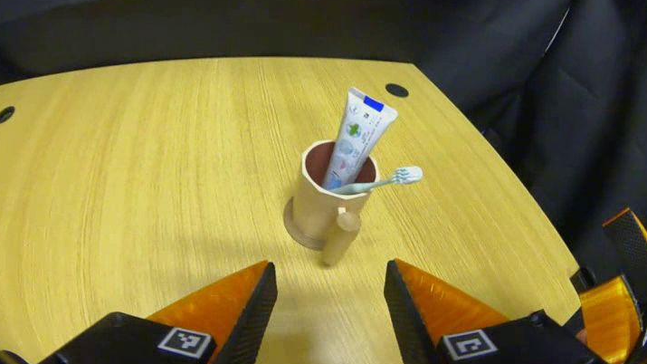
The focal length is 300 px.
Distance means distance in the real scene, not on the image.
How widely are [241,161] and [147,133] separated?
0.407 feet

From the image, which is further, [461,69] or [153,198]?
[461,69]

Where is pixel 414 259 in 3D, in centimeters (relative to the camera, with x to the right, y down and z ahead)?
(8.4, 8.4, 25.3)

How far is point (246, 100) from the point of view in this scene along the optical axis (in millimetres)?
363

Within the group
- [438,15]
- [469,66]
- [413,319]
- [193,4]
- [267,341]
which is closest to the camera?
[413,319]

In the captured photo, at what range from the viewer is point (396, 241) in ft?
0.864

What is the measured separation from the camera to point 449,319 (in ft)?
0.276

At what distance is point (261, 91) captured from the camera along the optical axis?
38.3cm

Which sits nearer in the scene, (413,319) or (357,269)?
(413,319)

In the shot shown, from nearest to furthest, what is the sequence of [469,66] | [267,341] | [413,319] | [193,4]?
[413,319]
[267,341]
[193,4]
[469,66]

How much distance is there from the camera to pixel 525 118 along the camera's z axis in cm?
60.4

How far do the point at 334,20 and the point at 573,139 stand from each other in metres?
0.608

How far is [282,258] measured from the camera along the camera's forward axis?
234 mm

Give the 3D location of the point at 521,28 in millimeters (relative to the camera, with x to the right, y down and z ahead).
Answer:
(427, -363, 430)

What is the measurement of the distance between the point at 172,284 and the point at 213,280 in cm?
3.4

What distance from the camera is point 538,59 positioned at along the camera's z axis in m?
0.518

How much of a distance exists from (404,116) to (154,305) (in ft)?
1.325

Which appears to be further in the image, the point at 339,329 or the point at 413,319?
the point at 339,329

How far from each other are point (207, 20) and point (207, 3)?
32 millimetres

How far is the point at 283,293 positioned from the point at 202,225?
3.79 inches

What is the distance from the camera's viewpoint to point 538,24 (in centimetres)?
41.9

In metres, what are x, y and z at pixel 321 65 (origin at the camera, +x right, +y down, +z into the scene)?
(-0.005, -0.228, 0.466)

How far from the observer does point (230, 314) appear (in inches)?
3.59
